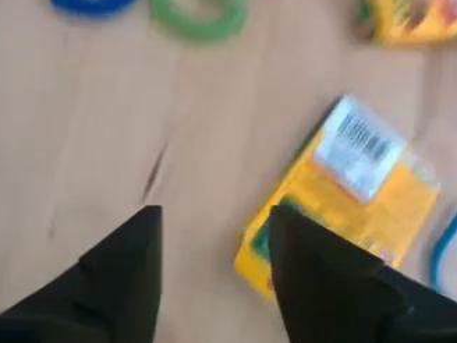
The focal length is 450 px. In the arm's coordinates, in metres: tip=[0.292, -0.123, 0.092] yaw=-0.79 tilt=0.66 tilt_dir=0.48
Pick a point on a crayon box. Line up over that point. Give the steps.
Crayon box: at (336, 211)
Where the gripper would land: (145, 250)
Offset right in the image ≈ 0.093 m
Offset up in the image ≈ 0.020 m
Image right, in the arm's axes = (cos(yaw), sin(yaw)) = (cos(-0.79), sin(-0.79)) = (0.704, -0.710)
Image up, in the arm's axes = (-sin(yaw), cos(yaw)) = (0.710, 0.704)
Move = offset right * image right + offset up * image up = 0.093 * (0.704, -0.710) + 0.020 * (0.710, 0.704) = (0.080, -0.052) m
Target = tip + move = (0.292, -0.123) + (0.080, -0.052) = (0.372, -0.175) m
Length of the move = sqrt(0.080^2 + (-0.052)^2) = 0.095 m
Lined up before the move (within 0.02 m)? 0.095 >= 0.02, so no
